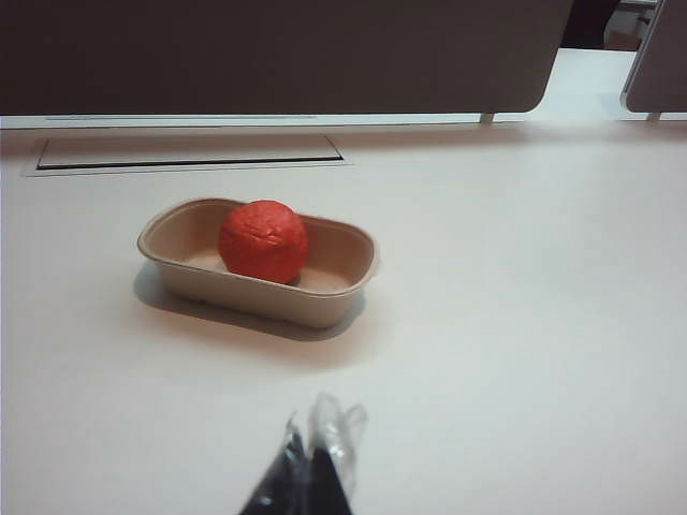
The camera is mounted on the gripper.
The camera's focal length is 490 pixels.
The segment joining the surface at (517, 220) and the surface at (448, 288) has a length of 18 cm.
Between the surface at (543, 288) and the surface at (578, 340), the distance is 7 cm.
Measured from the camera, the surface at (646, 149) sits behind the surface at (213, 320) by 47 cm.
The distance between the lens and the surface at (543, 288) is 47 cm.
